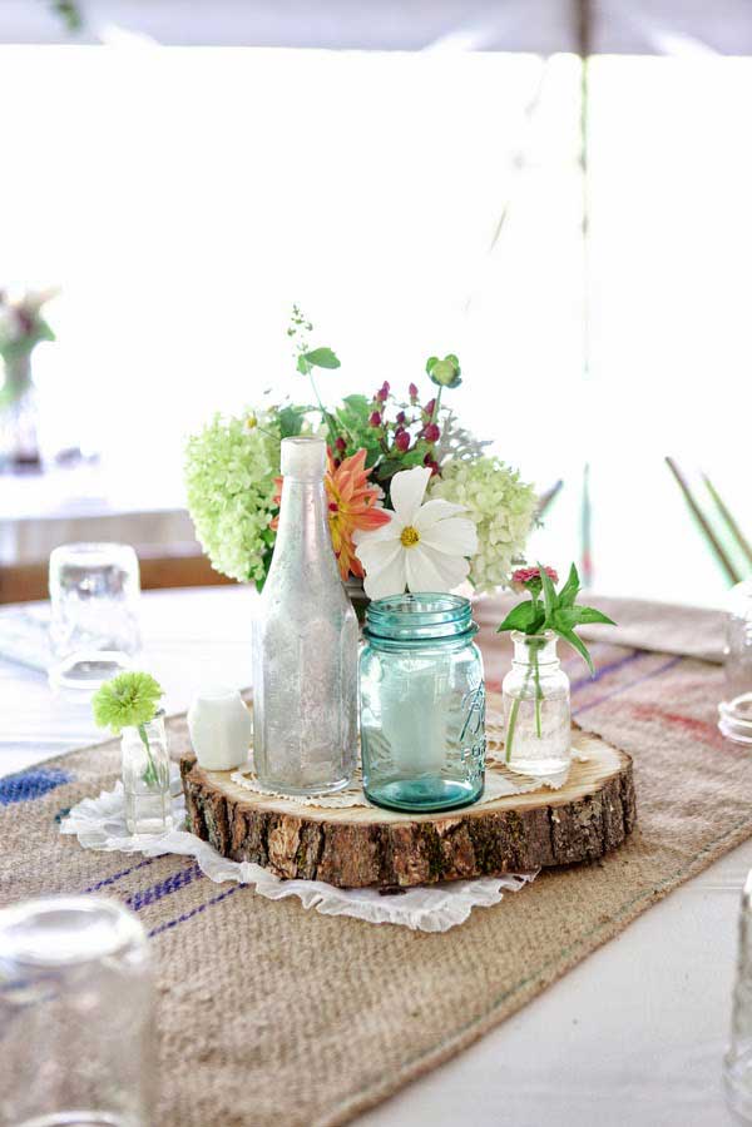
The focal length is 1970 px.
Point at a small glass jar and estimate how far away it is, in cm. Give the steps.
Position in the image: (423, 704)
Edges: (417, 594), (425, 812)
Apparent span = √((425 - 417)² + (812 - 594)²) = 218 px
Actual span ≈ 13.5 cm
Depth = focal length × actual span / apparent span = 1970 × 13.5 / 218 = 122.0 cm
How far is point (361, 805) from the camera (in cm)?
122.7
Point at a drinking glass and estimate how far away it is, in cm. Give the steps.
Position in the image: (93, 614)
Edges: (85, 693), (99, 544)
Apparent span = √((99 - 85)² + (693 - 544)²) = 150 px
Actual span ≈ 12.3 cm
Depth = focal length × actual span / apparent span = 1970 × 12.3 / 150 = 161.5 cm
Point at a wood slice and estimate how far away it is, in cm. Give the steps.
Position in the image: (417, 835)
Edges: (199, 835), (636, 817)
Apparent span = √((636 - 199)² + (835 - 817)²) = 437 px
Actual span ≈ 27.0 cm
Depth = focal length × actual span / apparent span = 1970 × 27.0 / 437 = 121.7 cm
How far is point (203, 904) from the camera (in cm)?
118.4
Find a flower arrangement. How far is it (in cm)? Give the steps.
Position in the image: (364, 485)
Edges: (186, 455), (534, 510)
Apparent span = √((534 - 186)² + (510 - 455)²) = 352 px
Actual span ≈ 23.3 cm
Depth = focal length × actual span / apparent span = 1970 × 23.3 / 352 = 130.4 cm
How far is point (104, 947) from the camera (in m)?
0.941
